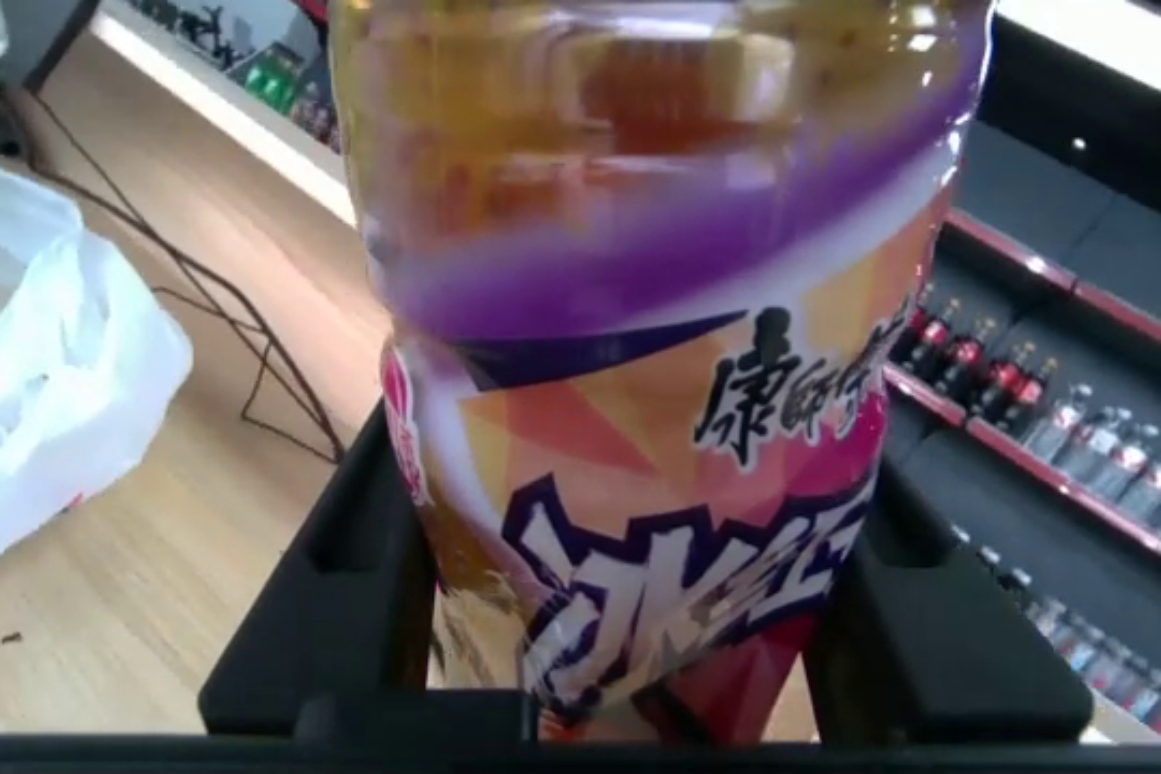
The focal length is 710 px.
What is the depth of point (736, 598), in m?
0.077
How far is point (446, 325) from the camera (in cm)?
6.5
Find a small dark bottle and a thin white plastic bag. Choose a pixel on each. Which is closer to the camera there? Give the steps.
Small dark bottle: at (953, 383), depth ≈ 180.2 cm
Thin white plastic bag: at (31, 353), depth ≈ 31.7 cm
Depths: 31.7 < 180.2
Answer: thin white plastic bag
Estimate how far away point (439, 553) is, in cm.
8.6
